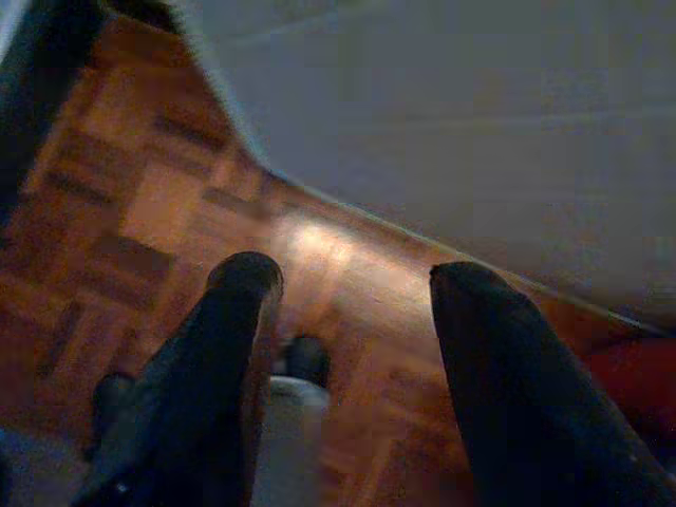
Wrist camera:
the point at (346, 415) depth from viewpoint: 63.6 cm.
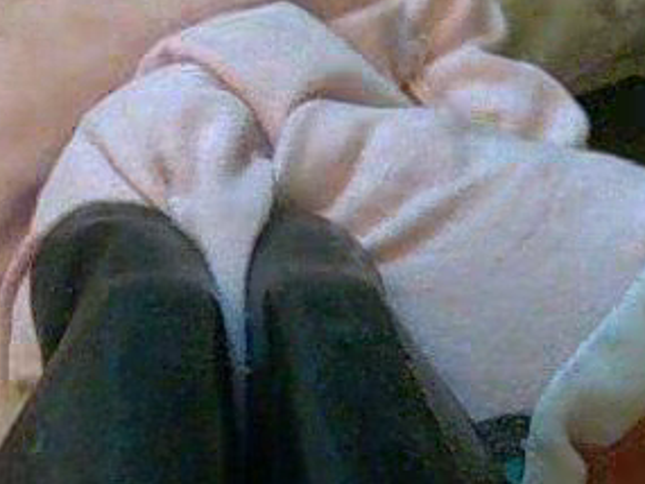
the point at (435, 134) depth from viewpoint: 11.5 cm.
